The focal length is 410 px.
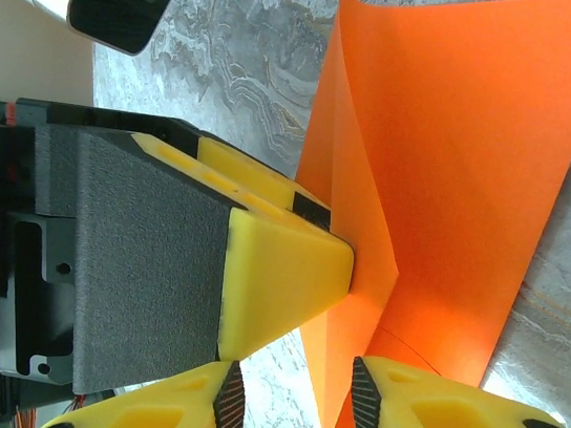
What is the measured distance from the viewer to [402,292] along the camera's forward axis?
0.123 metres

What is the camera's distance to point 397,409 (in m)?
0.065

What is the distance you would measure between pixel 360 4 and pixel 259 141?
73 millimetres

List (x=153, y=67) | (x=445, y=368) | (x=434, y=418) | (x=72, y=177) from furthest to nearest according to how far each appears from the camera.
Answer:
1. (x=153, y=67)
2. (x=445, y=368)
3. (x=72, y=177)
4. (x=434, y=418)

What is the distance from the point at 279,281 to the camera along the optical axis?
0.092 m

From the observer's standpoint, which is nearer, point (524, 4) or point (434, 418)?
point (434, 418)

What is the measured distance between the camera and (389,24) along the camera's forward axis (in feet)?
0.417

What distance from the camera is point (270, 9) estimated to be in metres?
0.183

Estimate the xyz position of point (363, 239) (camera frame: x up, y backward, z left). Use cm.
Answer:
(-0.7, -11.2, -2.1)

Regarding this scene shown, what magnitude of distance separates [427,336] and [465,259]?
2.6 centimetres

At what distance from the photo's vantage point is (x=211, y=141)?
0.484 ft

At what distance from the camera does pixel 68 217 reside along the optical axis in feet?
0.303

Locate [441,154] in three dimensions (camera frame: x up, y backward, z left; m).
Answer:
(0.016, -0.113, -0.043)

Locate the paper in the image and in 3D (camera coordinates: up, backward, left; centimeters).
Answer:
(460, 128), at (2.3, -10.8, -4.7)

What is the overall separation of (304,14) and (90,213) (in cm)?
12.2

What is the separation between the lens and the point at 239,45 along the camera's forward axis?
203 millimetres

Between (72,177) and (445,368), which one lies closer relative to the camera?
(72,177)

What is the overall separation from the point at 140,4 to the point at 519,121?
11.1cm
